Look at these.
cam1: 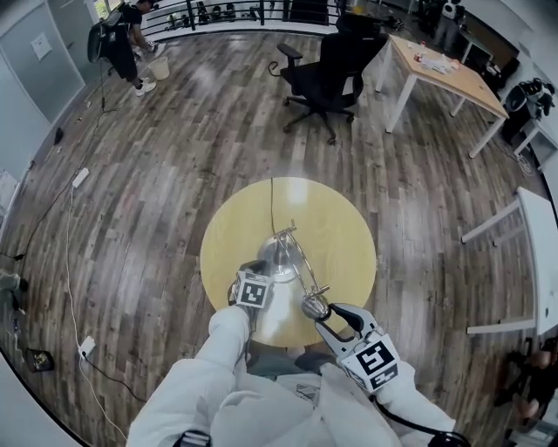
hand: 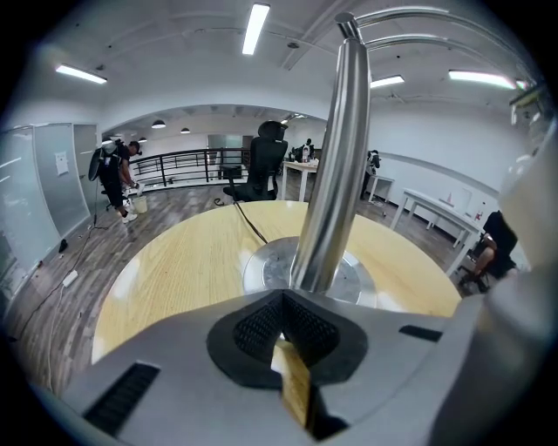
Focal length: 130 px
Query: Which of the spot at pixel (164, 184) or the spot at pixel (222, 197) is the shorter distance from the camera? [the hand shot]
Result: spot at pixel (222, 197)
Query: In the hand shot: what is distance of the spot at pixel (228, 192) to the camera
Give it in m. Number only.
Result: 1.40
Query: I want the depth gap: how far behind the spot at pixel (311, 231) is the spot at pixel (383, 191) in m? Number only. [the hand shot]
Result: 3.29
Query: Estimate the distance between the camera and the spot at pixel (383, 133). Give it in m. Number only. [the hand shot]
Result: 2.86
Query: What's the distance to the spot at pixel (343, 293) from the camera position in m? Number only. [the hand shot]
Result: 0.12
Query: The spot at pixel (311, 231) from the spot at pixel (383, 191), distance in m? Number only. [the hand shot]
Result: 4.65
